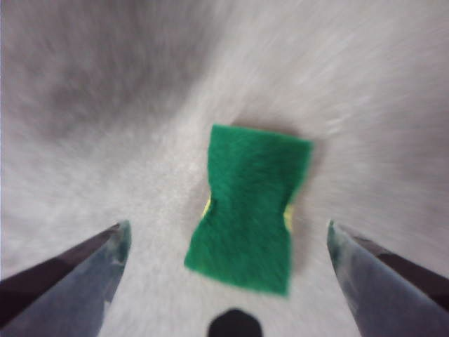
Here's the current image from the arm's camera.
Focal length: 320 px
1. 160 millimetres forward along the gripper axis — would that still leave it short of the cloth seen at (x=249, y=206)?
no
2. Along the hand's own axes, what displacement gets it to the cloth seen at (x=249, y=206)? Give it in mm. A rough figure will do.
13 millimetres to the right, 26 millimetres down, 67 millimetres forward
